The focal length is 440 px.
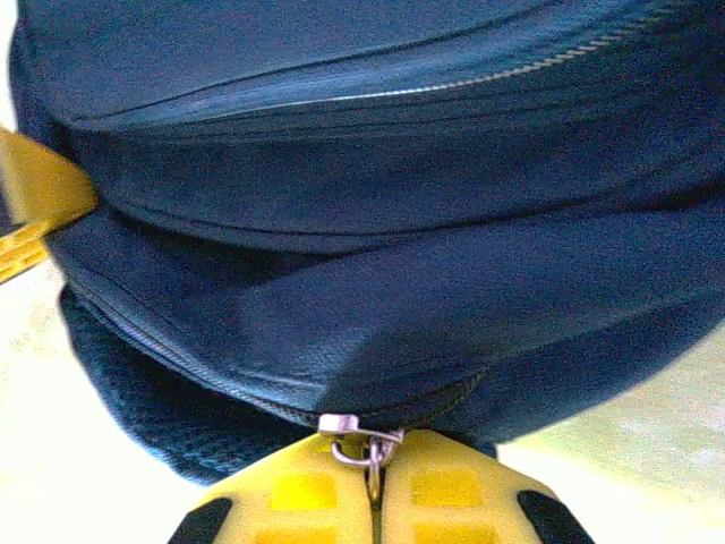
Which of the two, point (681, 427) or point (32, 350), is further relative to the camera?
point (32, 350)

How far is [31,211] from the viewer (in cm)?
14.4

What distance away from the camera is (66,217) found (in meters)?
0.157

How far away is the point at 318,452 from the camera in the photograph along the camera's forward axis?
3.04 inches

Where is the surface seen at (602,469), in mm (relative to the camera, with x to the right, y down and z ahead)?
(64, 53, 118)

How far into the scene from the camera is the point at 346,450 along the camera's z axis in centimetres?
7.8

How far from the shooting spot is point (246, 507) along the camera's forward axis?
6.1 cm

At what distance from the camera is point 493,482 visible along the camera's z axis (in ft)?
0.216

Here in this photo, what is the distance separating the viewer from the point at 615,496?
116mm

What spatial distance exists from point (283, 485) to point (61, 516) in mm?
215

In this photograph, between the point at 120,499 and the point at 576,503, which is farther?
the point at 120,499

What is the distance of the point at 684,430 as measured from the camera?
0.111 m

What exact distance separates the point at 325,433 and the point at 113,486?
0.172m

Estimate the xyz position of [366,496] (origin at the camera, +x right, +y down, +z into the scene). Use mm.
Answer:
(0, 32, 64)

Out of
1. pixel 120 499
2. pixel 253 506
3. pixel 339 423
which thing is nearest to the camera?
pixel 253 506

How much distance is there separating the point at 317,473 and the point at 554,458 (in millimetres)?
83

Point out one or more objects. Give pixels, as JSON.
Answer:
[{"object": "backpack", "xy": [374, 227]}]

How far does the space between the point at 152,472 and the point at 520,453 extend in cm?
15.4
